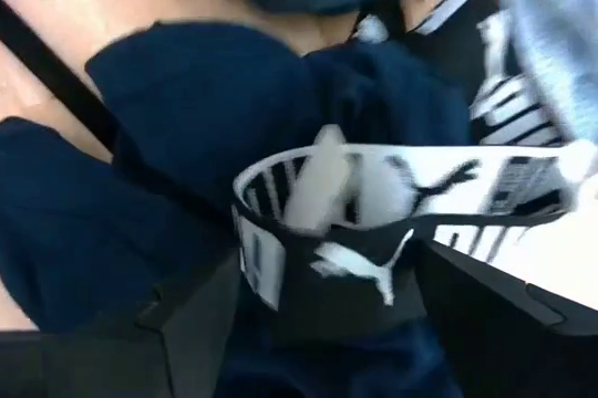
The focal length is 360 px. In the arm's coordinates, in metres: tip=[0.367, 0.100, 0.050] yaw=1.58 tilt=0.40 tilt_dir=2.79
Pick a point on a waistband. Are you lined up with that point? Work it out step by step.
Waistband: at (394, 189)
Where the gripper would land: (337, 260)
Offset right in the image ≈ 0.018 m
Offset up in the image ≈ 0.022 m
Image right, in the arm's axes = (cos(yaw), sin(yaw)) = (cos(1.58), sin(1.58)) = (-0.009, 1.000)
Image up, in the arm's axes = (-sin(yaw), cos(yaw)) = (-1.000, -0.009)
Move = offset right * image right + offset up * image up = 0.018 * (-0.009, 1.000) + 0.022 * (-1.000, -0.009) = (-0.022, 0.018) m
New position = tip + move = (0.367, 0.100) + (-0.022, 0.018) = (0.345, 0.118) m
Length of the move = sqrt((-0.022)^2 + 0.018^2) = 0.028 m
Lined up (within 0.02 m)? 0.028 >= 0.02, so no
